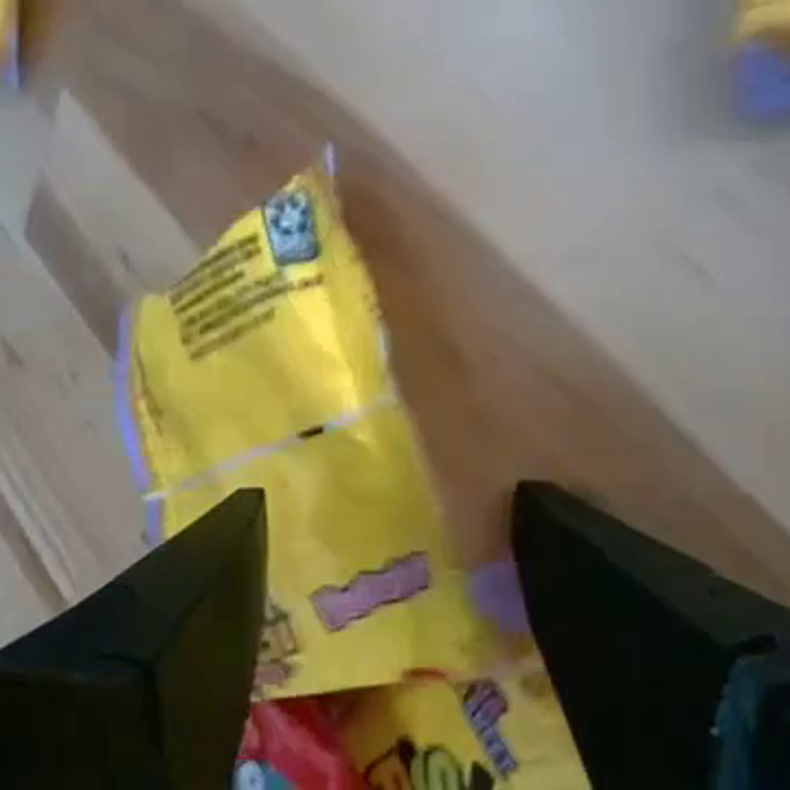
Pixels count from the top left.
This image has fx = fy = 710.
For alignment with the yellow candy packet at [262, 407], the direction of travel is left.
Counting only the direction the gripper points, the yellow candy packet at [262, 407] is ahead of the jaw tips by 1.7 cm.
